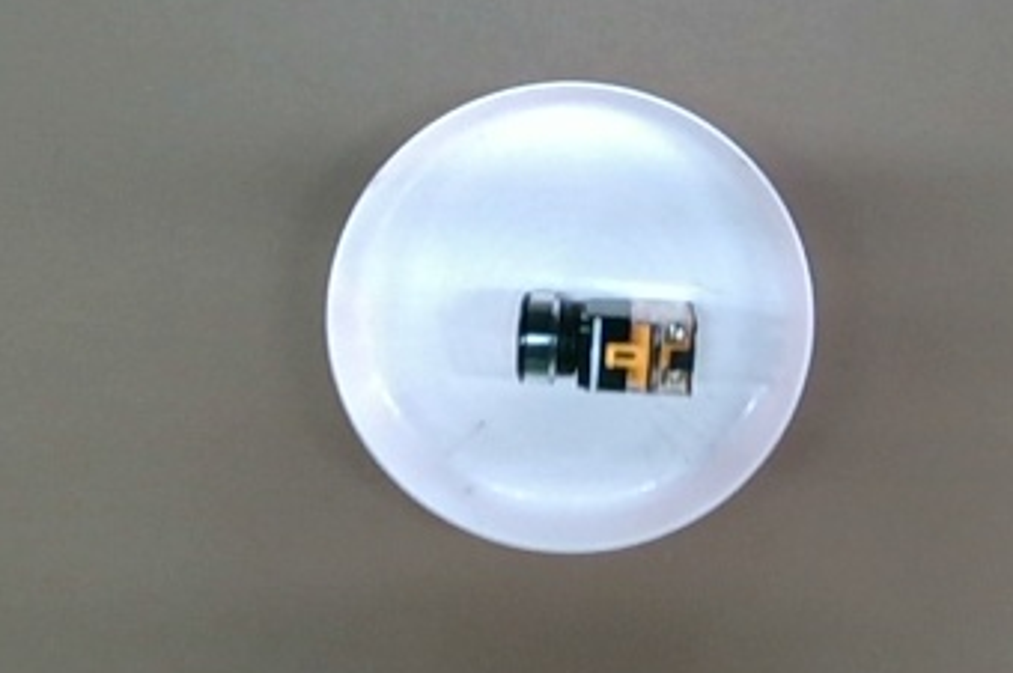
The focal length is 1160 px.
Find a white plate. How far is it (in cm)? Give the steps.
Location: (585, 189)
Edge pixels: (329, 318), (811, 318)
Size in pixels = 811 - 329 = 482 px
True size ≈ 18.3 cm
Depth = focal length · true size / size in pixels = 1160 · 18.3 / 482 = 44.0 cm
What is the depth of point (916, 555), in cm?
47.8
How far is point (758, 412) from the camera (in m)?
0.452
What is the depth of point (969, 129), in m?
0.439
